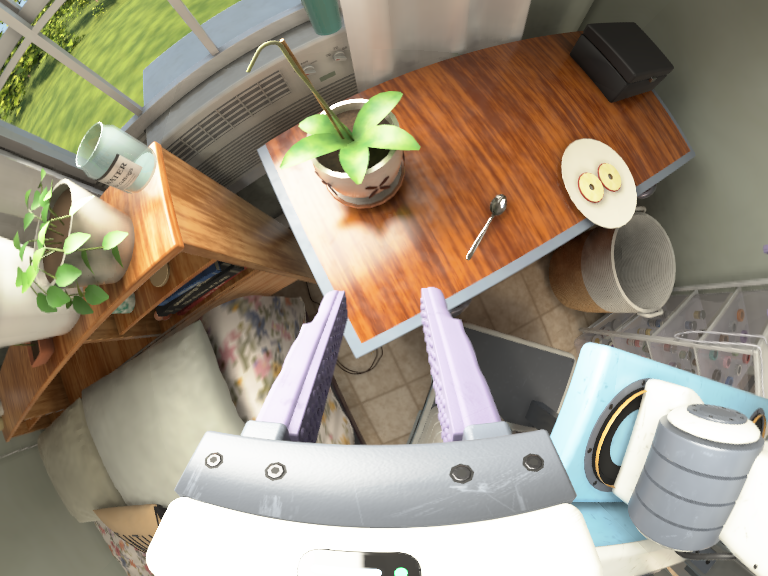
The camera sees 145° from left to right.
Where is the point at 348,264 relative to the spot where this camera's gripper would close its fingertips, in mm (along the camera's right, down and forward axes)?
(-61, -49, 355)

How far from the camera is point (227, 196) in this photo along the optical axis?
0.59 m

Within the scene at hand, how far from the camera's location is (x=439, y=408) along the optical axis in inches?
3.69

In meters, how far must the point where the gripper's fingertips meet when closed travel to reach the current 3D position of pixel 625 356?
0.25

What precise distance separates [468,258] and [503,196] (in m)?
0.13

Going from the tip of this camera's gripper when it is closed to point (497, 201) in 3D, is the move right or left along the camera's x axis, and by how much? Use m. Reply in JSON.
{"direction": "right", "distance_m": 0.204}

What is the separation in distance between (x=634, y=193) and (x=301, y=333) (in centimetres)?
70.3

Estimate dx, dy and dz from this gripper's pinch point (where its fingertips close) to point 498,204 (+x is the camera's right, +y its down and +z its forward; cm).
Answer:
(20.6, -15.8, 33.9)

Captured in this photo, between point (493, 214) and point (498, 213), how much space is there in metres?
0.01

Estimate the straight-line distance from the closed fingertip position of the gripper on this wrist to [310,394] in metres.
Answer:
0.09

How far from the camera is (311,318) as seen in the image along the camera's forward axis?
1348 mm

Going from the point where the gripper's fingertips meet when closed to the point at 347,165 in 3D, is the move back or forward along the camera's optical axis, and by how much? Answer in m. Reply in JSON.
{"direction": "forward", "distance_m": 0.202}

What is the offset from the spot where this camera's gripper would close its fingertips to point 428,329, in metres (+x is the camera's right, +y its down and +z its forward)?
(0.020, 0.010, -0.035)

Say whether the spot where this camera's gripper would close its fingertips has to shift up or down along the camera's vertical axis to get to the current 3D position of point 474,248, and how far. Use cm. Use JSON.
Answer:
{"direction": "up", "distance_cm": 7.6}

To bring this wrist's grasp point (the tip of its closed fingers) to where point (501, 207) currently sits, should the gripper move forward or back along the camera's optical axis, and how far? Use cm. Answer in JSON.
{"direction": "forward", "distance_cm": 33.6}

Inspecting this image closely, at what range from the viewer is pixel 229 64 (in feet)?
1.58

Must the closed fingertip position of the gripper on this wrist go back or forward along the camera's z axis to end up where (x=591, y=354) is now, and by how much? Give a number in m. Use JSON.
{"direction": "forward", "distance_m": 0.078}

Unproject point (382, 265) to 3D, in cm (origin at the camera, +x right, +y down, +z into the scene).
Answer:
(-0.3, -3.8, 51.9)

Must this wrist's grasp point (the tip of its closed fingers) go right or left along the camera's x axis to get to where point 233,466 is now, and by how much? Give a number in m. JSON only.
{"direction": "left", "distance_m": 0.032}

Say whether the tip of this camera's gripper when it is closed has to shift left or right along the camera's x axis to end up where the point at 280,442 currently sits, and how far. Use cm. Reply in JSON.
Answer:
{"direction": "left", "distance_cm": 2.3}
